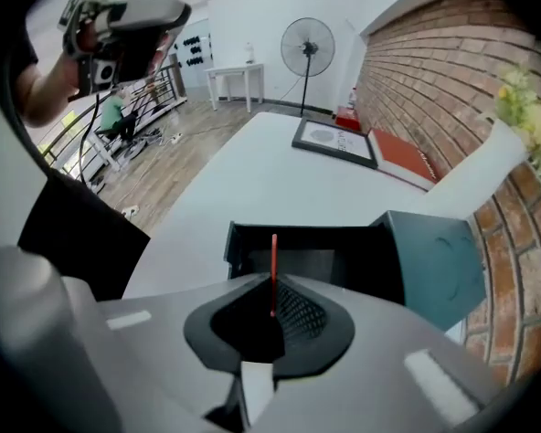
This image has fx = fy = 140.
Question: Which one is closer up, point (194, 97) or point (171, 288)? Tell me briefly.
Answer: For point (194, 97) versus point (171, 288), closer to the camera is point (171, 288).

Question: Given point (275, 217) and point (378, 93), return the one closer to the camera. Tell me briefly.
Answer: For point (275, 217) versus point (378, 93), closer to the camera is point (275, 217).

Question: Can you tell how far the box located at (345, 256) is from the camera? Tell me briefly.
Answer: The camera is separated from the box located at (345, 256) by 0.17 m.

Question: Estimate the distance that separates the box located at (345, 256) and point (171, 288). Tell me briefly.
Answer: The distance of the box located at (345, 256) from point (171, 288) is about 0.24 m.

